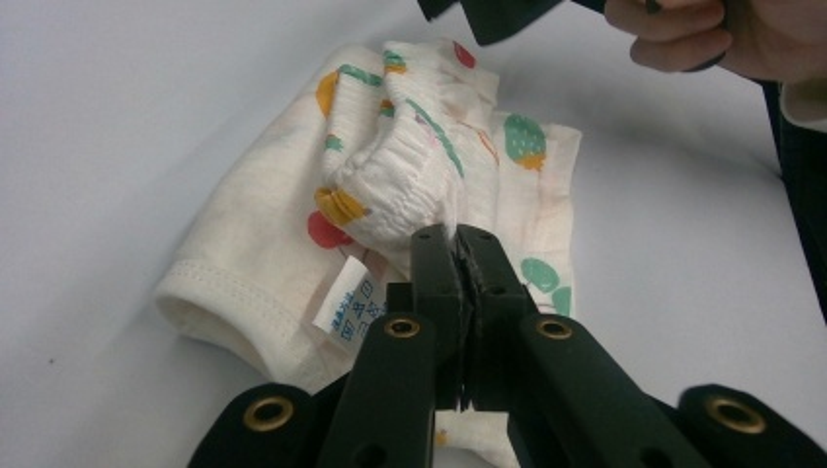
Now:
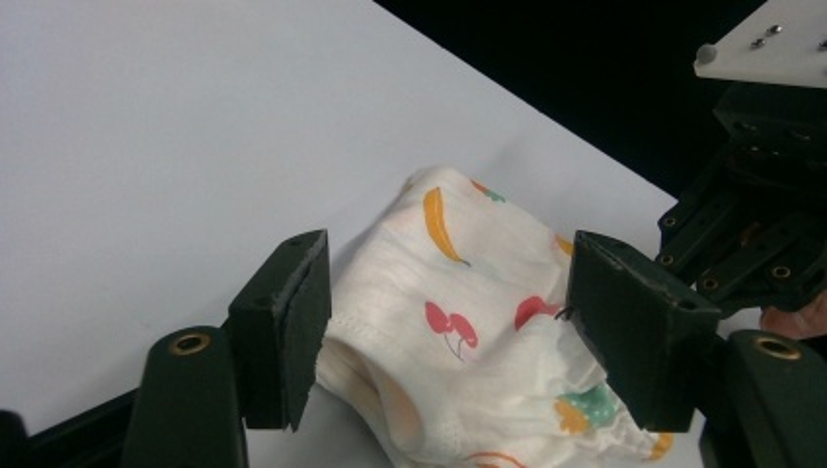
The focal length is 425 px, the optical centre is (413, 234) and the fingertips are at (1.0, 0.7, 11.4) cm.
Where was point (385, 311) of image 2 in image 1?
[242, 243]
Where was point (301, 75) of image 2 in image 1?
out of view
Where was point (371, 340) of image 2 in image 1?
[215, 287]
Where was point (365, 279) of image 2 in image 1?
[219, 209]
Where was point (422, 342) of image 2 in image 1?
[298, 270]
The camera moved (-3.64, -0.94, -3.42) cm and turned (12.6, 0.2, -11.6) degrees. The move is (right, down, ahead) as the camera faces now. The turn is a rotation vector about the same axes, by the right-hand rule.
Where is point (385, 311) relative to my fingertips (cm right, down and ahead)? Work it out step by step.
Same point in image 1: (242, 243)
Lens distortion: small
Corrected for the turn = (242, 243) rotated by (-12.6, -0.2, 11.6) degrees = (229, 302)
Shift in x = 229 − 385 = -156 px
Pixels from centre = 229 − 413 = -184 px
Depth = (focal length × move right − pixels from centre × move ahead) ÷ shift = (425 × (-3.64) − (-184) × (-3.42)) ÷ (-156) = (-1547 − 629.28) ÷ (-156) = -2176.28 ÷ (-156) = 14.0 cm
Right of the camera = (x − centre x) × depth ÷ focal length = (385 − 413) × 14.0 ÷ 425 = -0.9 cm
Down from the camera = (y − centre y) × depth ÷ focal length = (311 − 234) × 14.0 ÷ 425 = 2.5 cm
From the fingertips = (right, down, depth) − fingertips = (-0.9, 2.5, 14.0) − (1.0, 0.7, 11.4) = (-1.9, 1.8, 2.6) cm
Would the fingertips close on that exact spot? no
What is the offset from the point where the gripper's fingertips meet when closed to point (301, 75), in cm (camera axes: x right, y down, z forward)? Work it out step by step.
Same point in image 1: out of view, so can't triangulate
Estimated depth ≈ 28.7 cm
Right of the camera = (x − centre x) × depth ÷ focal length = (301 − 413) × 28.7 ÷ 425 = -7.6 cm
Down from the camera = (y − centre y) × depth ÷ focal length = (75 − 234) × 28.7 ÷ 425 = -10.7 cm
From the fingertips = (right, down, depth) − fingertips = (-7.6, -10.7, 28.7) − (1.0, 0.7, 11.4) = (-8.6, -11.4, 17.3) cm
Would the fingertips close on that exact spot? no
